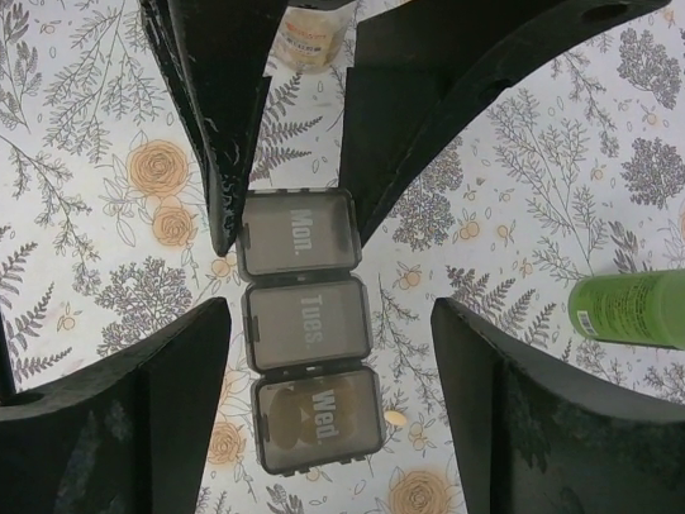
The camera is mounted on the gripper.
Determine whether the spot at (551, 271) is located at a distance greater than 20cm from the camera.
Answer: Yes.
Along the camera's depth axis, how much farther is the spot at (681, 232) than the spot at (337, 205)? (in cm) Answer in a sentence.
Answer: Depth-wise, the spot at (681, 232) exceeds the spot at (337, 205) by 24cm.
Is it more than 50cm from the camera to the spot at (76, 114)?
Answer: No.
